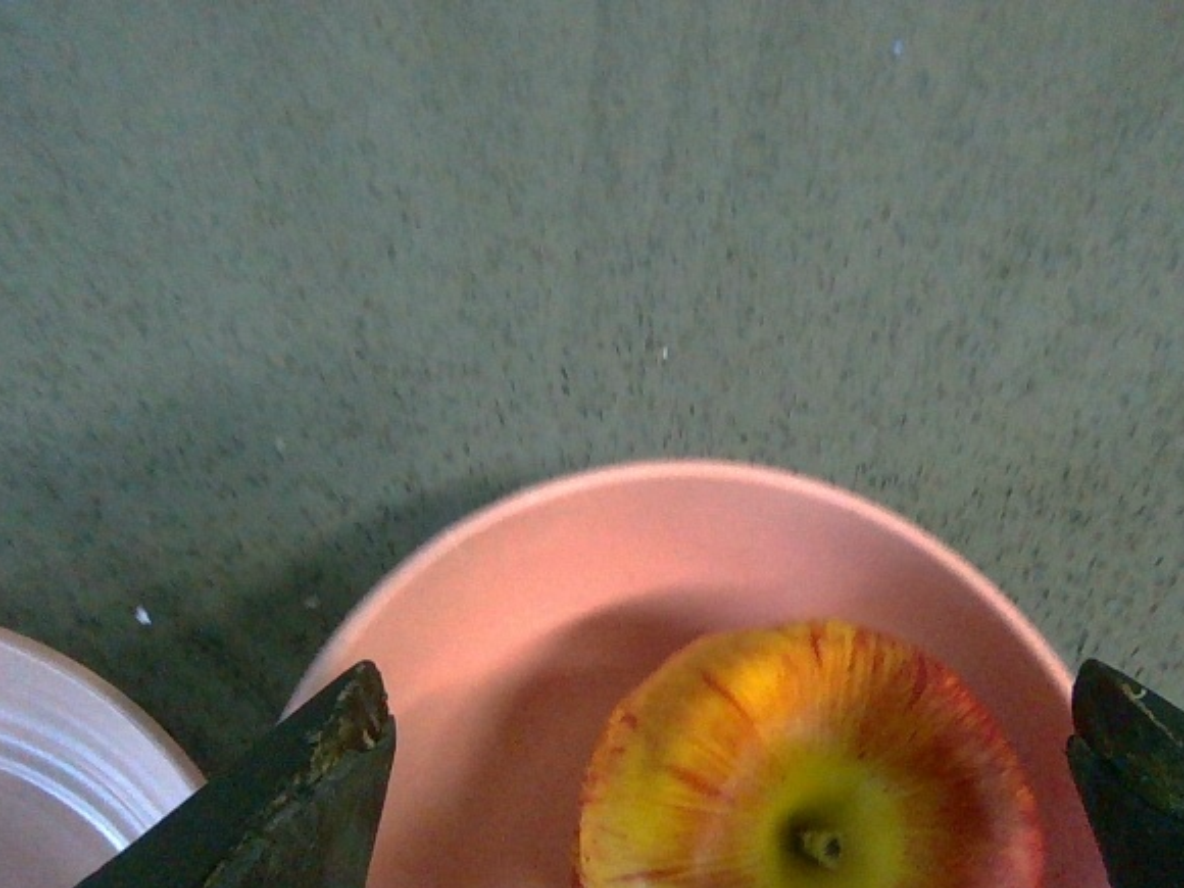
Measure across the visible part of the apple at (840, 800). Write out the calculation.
Real size ≈ 6.5 cm
Endpoints: (582, 800), (1036, 800)
Size in the image = 1036 - 582 = 454 px
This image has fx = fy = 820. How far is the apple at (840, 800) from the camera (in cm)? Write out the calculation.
Depth = focal length × real size / size in the image = 820 × 6.5 / 454 = 11.7 cm
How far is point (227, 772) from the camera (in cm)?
7.7
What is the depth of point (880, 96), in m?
0.30
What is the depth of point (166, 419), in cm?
20.0
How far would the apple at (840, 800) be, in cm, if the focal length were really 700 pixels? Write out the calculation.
Depth = focal length × real size / size in the image = 700 × 6.5 / 454 = 10.0 cm
